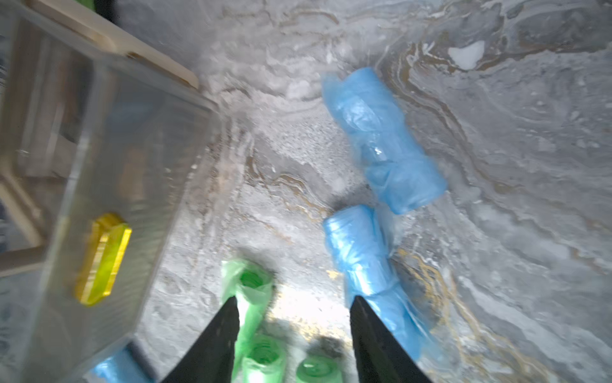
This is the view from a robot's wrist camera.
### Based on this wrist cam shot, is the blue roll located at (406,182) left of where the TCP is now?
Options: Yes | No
No

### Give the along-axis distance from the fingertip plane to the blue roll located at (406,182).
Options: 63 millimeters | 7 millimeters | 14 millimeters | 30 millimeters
63 millimeters

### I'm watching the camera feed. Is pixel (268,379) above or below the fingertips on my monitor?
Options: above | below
below

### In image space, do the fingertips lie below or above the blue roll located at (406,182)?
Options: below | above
below

